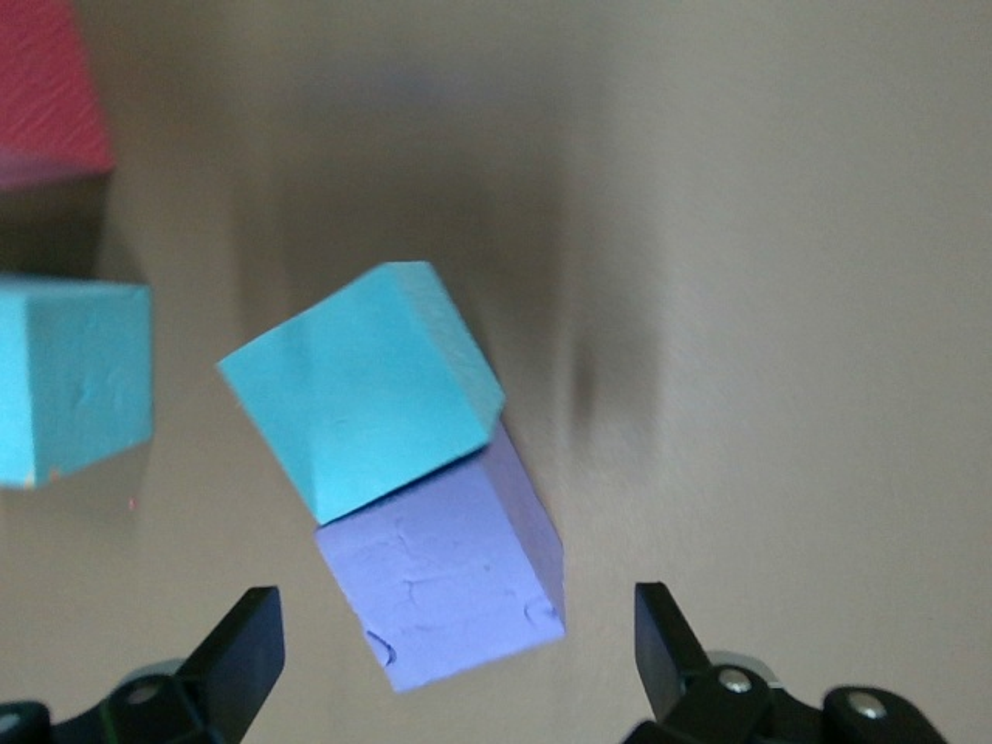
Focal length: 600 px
To place a cup beside the purple block @ (450, 569) on the side away from the light blue cube @ (73, 337), should it go left or right of the purple block @ (450, 569) in the image?

Right

If a flashlight at the light blue cube @ (73, 337) were aimed straight at the purple block @ (450, 569), which way across the photo would its beam point, right or left?

Right

